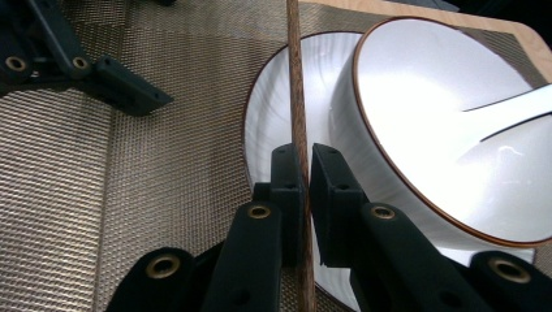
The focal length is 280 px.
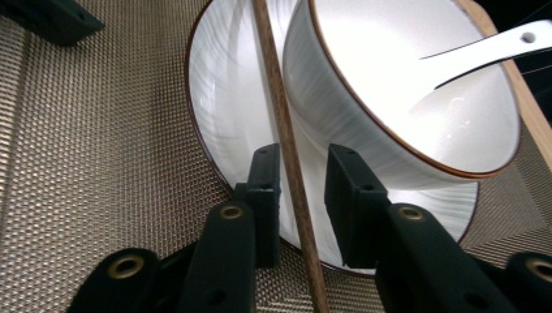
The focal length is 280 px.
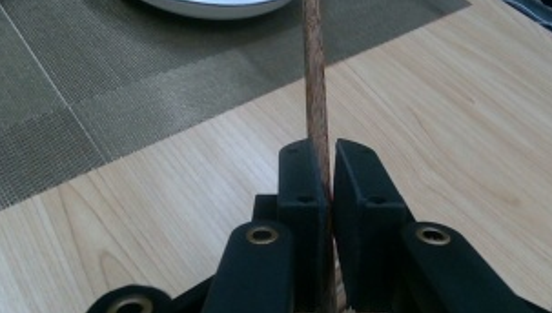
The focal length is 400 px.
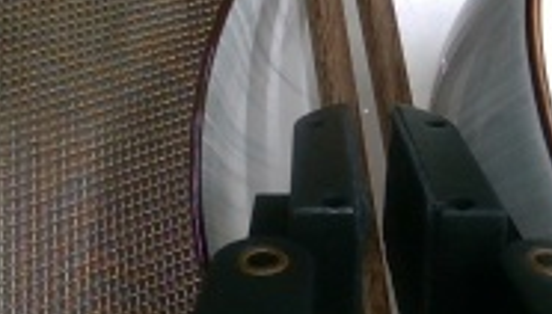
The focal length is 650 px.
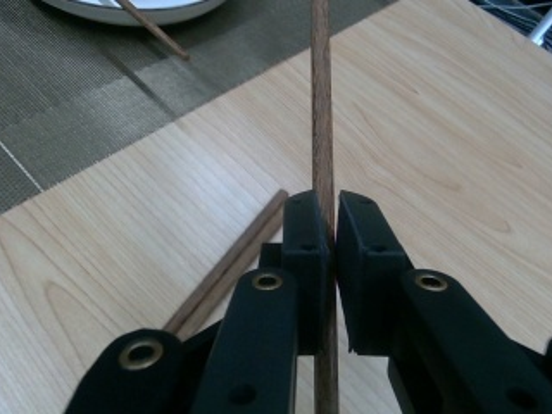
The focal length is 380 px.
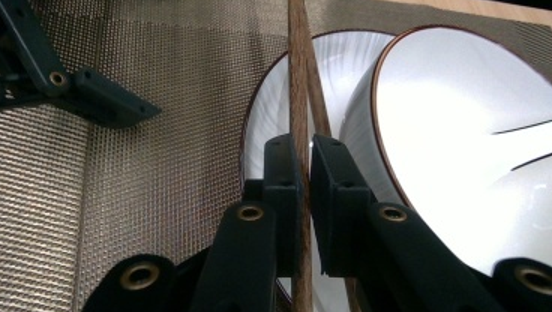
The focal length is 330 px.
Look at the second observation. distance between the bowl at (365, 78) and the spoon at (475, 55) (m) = 0.057
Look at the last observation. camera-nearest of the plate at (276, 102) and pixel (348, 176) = pixel (348, 176)
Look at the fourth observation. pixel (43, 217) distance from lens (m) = 0.131
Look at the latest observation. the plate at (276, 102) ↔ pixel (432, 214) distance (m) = 0.088
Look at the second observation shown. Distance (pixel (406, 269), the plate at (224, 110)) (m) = 0.109
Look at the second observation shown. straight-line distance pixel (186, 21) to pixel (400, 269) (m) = 0.172
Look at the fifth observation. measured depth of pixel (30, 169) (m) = 0.207
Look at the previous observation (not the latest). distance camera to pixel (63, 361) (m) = 0.163
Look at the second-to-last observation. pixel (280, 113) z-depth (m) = 0.263
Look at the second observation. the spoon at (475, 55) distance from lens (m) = 0.142
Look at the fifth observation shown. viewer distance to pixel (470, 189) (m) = 0.258
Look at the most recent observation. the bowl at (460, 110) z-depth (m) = 0.156
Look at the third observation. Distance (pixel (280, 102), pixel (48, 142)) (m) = 0.142
